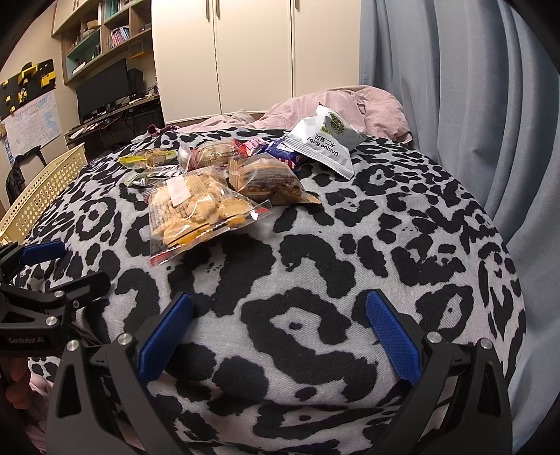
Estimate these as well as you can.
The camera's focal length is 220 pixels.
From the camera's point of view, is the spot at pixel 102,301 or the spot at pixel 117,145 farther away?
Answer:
The spot at pixel 117,145
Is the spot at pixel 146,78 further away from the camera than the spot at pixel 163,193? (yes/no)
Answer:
Yes
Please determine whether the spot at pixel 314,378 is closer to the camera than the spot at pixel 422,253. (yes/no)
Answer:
Yes
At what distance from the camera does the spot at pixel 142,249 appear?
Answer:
149 mm
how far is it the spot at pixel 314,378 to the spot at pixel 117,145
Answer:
2356 mm
